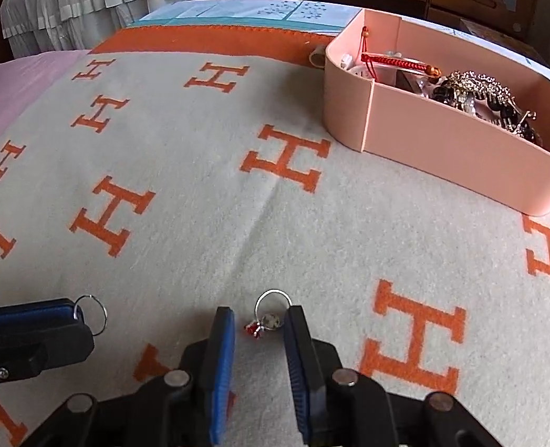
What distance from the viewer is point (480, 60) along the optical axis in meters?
0.202

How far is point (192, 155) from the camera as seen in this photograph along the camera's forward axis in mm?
193

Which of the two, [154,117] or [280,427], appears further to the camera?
[154,117]

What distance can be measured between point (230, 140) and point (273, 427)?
163 mm

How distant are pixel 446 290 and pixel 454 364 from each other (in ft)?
0.116

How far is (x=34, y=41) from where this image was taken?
1.306 meters

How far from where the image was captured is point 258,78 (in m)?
0.243

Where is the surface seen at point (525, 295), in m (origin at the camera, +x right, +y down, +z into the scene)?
(0.131, 0.036, 0.127)

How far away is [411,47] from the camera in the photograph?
0.228 m

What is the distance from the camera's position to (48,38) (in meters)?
1.227

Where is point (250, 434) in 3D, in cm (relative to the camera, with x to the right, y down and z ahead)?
(-0.9, 8.1, 10.4)

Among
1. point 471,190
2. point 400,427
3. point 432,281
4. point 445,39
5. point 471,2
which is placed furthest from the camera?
point 471,2

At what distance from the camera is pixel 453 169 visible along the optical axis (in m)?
0.164

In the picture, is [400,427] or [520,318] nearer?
[400,427]

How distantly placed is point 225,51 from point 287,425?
305 mm

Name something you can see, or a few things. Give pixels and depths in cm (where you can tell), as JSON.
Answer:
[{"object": "pink box", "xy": [440, 132], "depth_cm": 15.0}, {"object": "silver ring", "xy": [272, 302]}]

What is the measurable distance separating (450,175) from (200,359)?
0.164 m

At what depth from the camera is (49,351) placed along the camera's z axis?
0.091 meters
